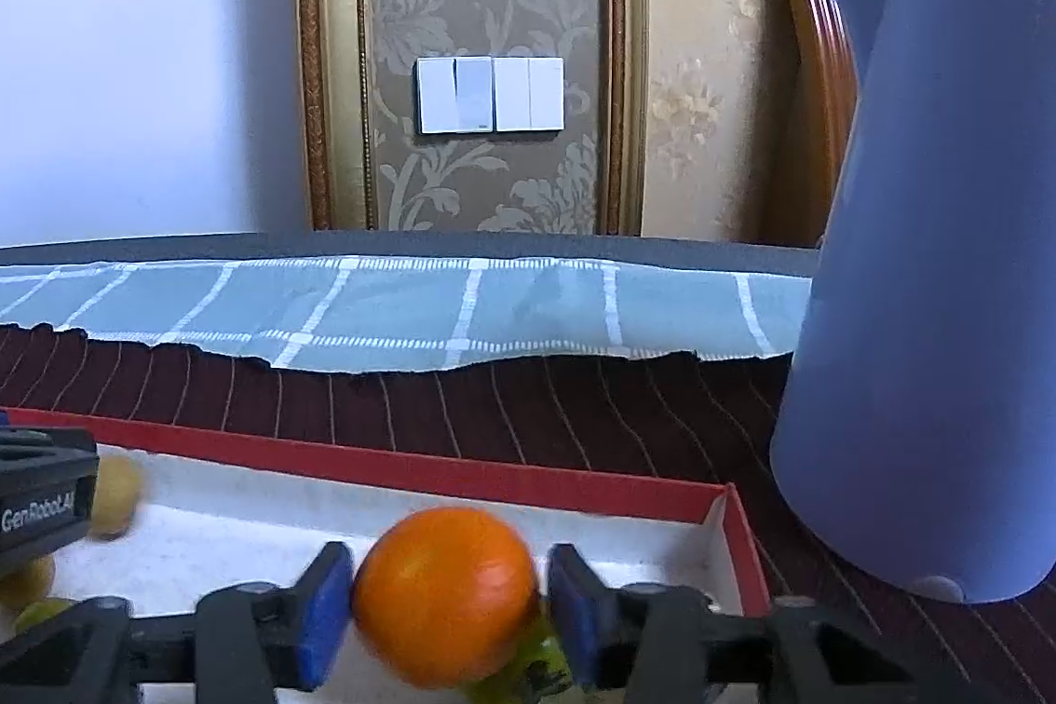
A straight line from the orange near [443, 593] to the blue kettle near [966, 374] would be 0.18 m long.
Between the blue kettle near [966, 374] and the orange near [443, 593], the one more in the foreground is the orange.
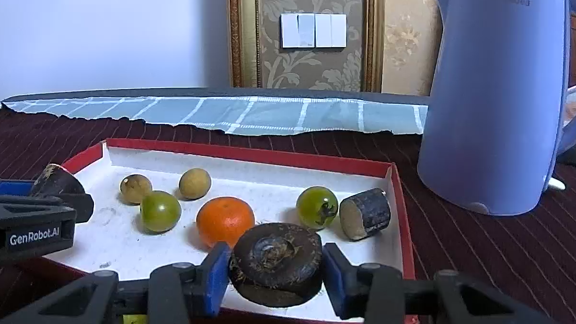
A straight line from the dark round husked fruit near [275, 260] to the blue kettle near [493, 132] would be 0.25 m long.
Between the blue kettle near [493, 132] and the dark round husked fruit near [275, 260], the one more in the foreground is the dark round husked fruit.
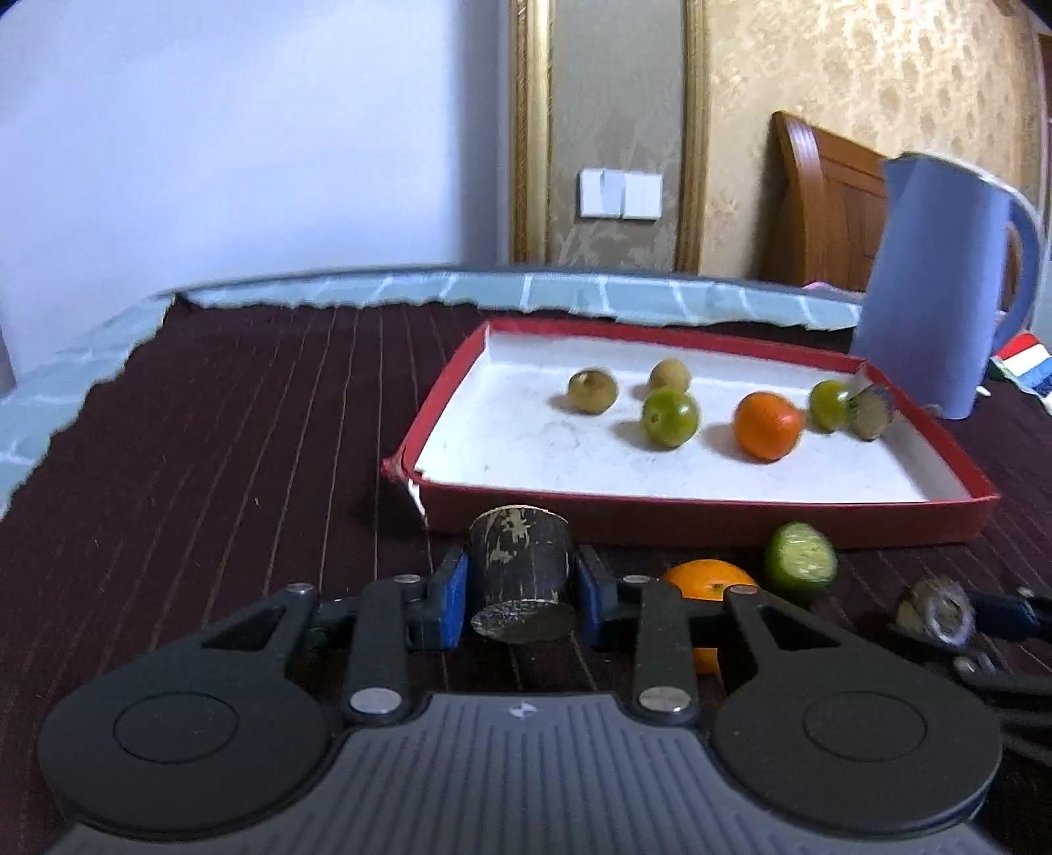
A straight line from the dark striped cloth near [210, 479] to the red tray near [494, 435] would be 0.17 m long.
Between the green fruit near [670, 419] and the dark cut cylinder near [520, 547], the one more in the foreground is the dark cut cylinder.
